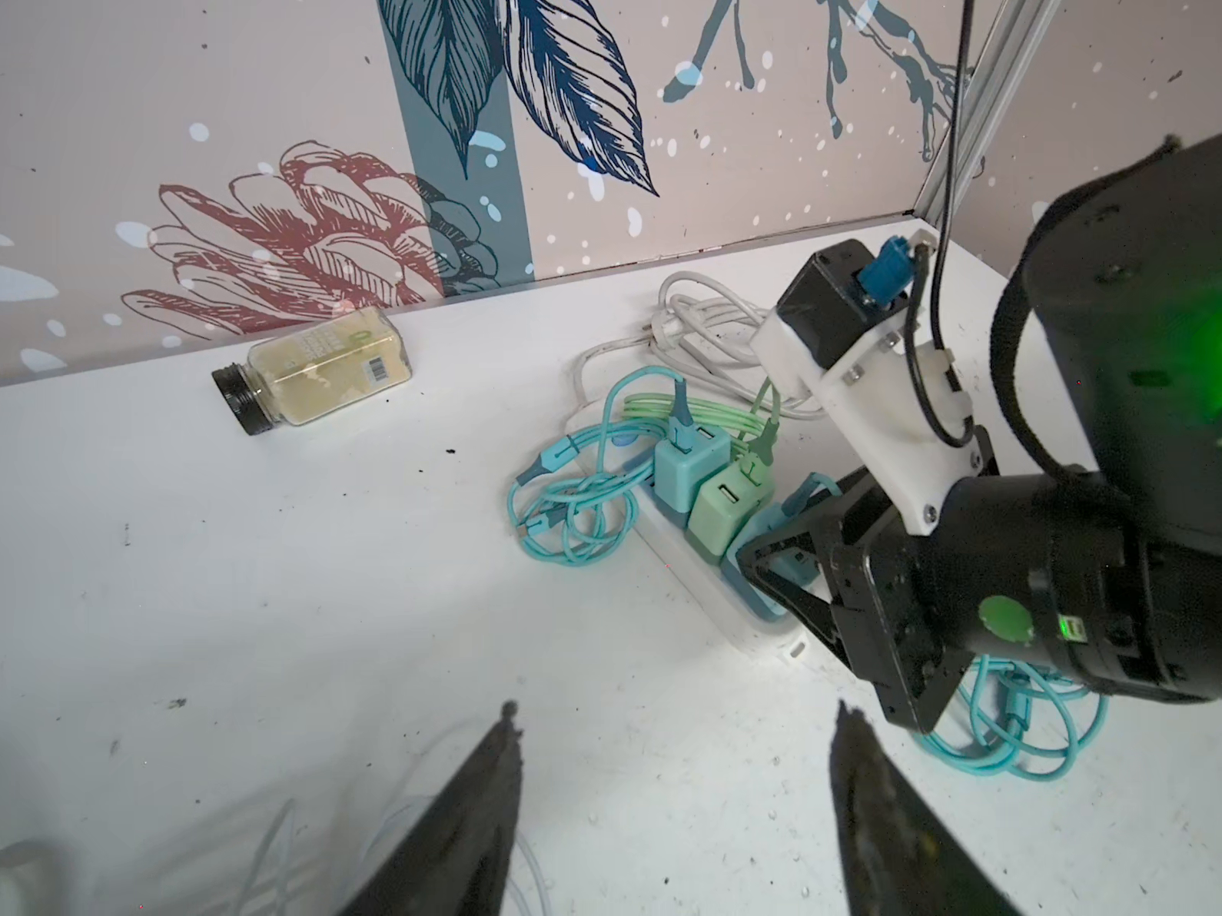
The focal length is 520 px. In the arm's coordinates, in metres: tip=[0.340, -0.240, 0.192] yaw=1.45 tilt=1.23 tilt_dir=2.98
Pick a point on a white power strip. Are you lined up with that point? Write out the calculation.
White power strip: pixel (703, 587)
Where the gripper would land if it went straight down: (617, 877)
Error right in the picture ≈ 0.040 m
Error up in the picture ≈ 0.120 m
Picture right, in the arm's axes = (cos(yaw), sin(yaw)) = (cos(1.45), sin(1.45)) = (0.121, 0.993)
Picture up, in the arm's axes = (-sin(yaw), cos(yaw)) = (-0.993, 0.121)
Move = error right * picture right + error up * picture up = 0.040 * (0.121, 0.993) + 0.120 * (-0.993, 0.121) = (-0.114, 0.054) m
Target = tip + move = (0.340, -0.240) + (-0.114, 0.054) = (0.226, -0.186) m
Distance to move = sqrt((-0.114)^2 + 0.054^2) = 0.126 m
Lined up (within 0.02 m)? 0.126 >= 0.02, so no
